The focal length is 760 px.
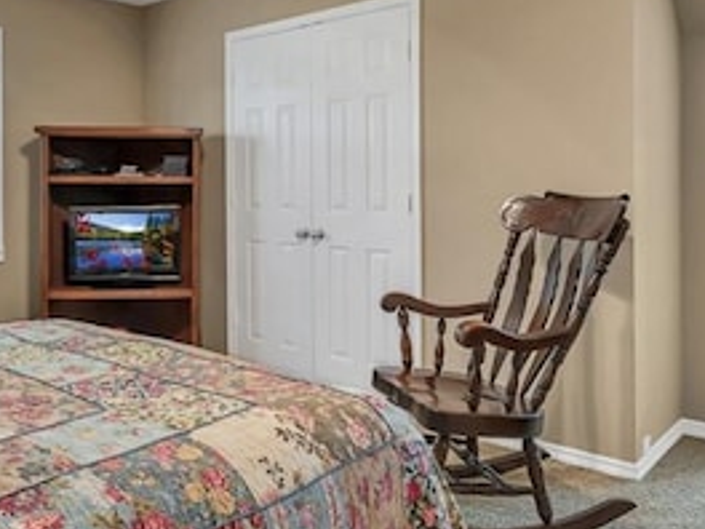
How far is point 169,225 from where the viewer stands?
168 inches

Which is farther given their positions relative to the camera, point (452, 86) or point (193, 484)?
point (452, 86)

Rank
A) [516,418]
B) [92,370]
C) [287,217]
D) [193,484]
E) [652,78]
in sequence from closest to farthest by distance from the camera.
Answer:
[193,484]
[92,370]
[516,418]
[652,78]
[287,217]

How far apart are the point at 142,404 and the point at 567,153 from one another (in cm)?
240

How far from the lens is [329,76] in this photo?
4.05 m

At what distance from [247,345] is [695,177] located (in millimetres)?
2464

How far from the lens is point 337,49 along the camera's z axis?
13.2ft

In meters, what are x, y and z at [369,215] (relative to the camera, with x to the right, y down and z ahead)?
(0.06, -0.25, 3.94)

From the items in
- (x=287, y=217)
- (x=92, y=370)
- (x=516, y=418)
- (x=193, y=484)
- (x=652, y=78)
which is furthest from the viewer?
(x=287, y=217)

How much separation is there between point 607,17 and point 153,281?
2.57 m

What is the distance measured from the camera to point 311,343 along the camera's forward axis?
422 centimetres

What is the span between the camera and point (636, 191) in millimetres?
3250

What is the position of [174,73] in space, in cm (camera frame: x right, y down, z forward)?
(-116, -123, 478)

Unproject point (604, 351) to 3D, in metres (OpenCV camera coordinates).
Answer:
(1.00, 0.36, 3.35)

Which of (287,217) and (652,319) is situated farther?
(287,217)

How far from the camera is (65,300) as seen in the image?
4.11 m

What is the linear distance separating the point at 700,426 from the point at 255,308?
232cm

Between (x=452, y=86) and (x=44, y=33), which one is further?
(x=44, y=33)

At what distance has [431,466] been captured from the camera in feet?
5.24

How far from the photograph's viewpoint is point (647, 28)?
3344 mm

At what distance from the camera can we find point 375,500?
1.45 m

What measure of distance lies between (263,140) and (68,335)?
2406mm

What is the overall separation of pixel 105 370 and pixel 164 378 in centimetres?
18
